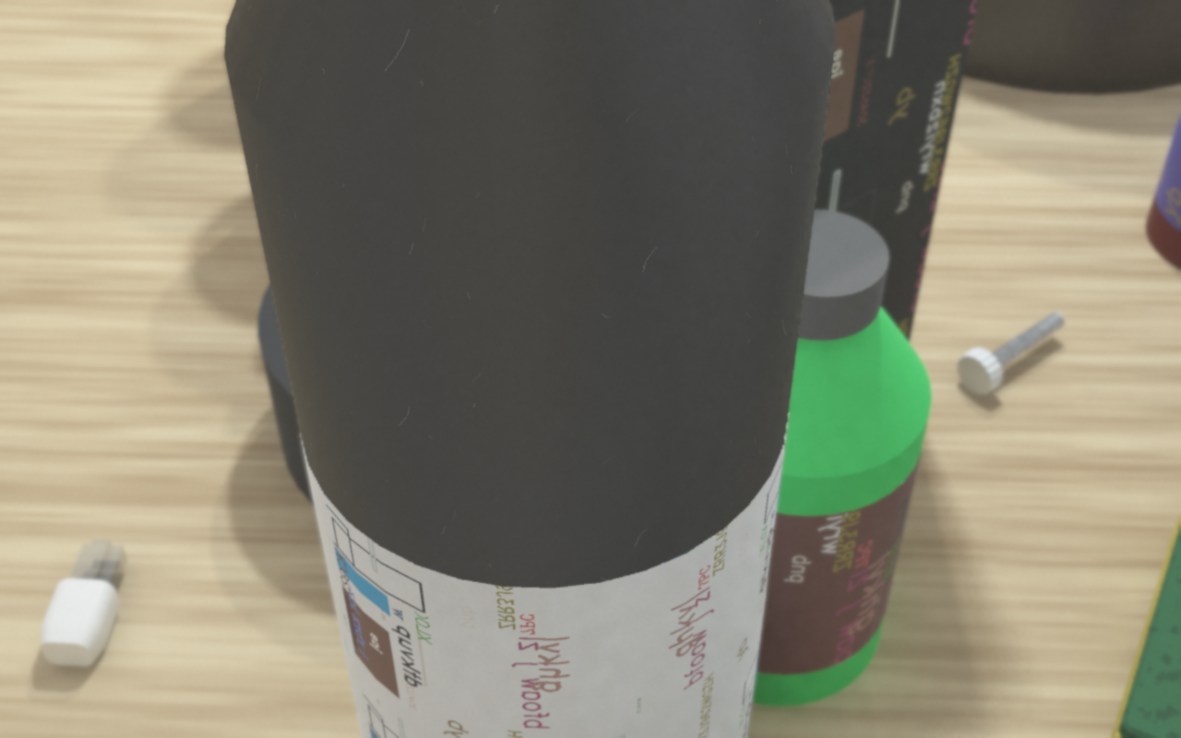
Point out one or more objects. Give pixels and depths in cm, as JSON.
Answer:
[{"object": "plug", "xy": [84, 606], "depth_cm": 41.3}]

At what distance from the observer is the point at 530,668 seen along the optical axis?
257 mm

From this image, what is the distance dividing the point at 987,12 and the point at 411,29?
18.13 inches

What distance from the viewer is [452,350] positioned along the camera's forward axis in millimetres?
206

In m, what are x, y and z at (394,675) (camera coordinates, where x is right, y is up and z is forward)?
(-0.036, -0.056, 0.276)

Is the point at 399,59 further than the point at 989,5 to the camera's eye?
No

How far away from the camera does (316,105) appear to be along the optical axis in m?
0.19

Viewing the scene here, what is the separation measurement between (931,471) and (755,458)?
0.767 ft

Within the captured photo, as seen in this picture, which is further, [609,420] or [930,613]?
[930,613]

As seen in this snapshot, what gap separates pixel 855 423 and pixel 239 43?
0.18 meters

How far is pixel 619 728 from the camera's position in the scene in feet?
0.90

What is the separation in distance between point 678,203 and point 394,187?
0.04m

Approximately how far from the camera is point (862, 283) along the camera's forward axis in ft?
1.07

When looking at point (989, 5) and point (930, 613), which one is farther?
point (989, 5)

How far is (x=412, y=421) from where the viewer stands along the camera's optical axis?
219 millimetres

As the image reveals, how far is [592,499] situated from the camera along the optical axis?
227mm

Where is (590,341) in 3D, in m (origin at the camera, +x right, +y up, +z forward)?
(0.000, 0.004, 0.204)

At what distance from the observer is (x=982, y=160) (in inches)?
22.80
